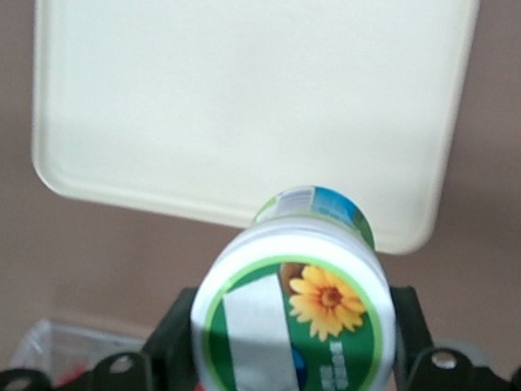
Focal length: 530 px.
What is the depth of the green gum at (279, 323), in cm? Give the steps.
True span ≈ 5.2 cm
Opposite edges: (192, 350), (389, 289)
Apparent span = √((389 - 192)² + (350 - 289)²) = 206 px
Distance = focal length × true span / apparent span = 530 × 5.2 / 206 = 13.4 cm
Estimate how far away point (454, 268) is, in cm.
50.8
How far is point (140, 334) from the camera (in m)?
0.551
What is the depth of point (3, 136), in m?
0.514
